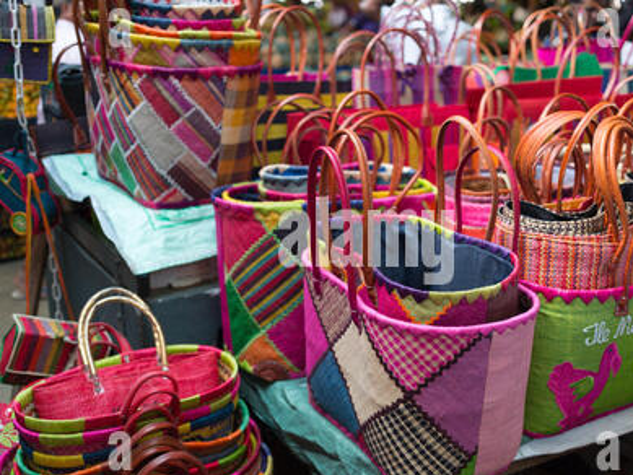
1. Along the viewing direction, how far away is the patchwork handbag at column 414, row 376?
About 1.39 m
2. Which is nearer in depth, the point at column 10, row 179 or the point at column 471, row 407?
The point at column 471, row 407
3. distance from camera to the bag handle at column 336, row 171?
About 1.42 m
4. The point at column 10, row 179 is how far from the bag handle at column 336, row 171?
About 0.89 m
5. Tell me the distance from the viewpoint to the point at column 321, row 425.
About 1.62 m
